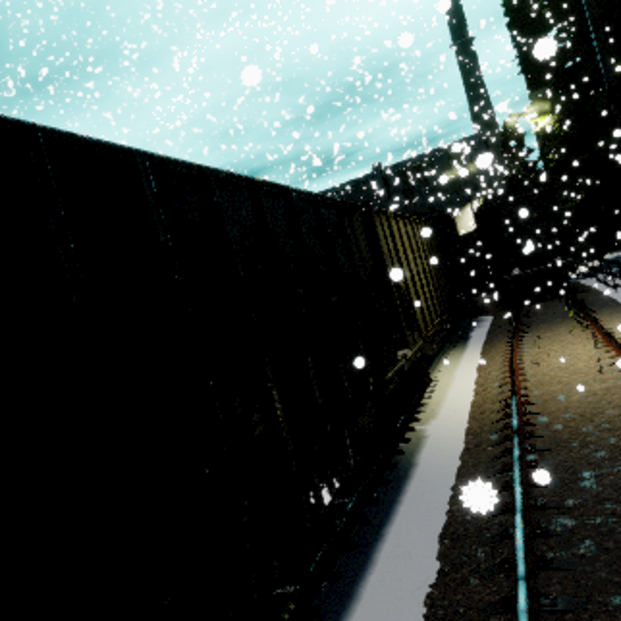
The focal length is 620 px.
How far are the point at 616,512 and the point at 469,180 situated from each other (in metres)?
72.5

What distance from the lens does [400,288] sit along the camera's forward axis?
1322 cm

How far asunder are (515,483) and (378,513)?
170 cm

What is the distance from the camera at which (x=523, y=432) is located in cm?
1004

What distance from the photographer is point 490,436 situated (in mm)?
10535

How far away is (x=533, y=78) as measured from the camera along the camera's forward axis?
3689cm

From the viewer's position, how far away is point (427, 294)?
55.4ft

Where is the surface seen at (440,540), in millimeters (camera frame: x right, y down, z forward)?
(1420, 2633, 7173)

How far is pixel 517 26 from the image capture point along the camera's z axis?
1456 inches

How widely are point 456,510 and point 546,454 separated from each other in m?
1.81

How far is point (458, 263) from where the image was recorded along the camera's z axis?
27564 millimetres

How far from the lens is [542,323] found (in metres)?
22.3

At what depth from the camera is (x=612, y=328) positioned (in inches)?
687

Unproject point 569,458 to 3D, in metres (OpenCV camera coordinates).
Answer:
(3.31, 1.97, 8.62)

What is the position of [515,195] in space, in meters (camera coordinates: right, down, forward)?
(8.99, -5.06, 30.12)

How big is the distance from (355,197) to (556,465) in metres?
72.9
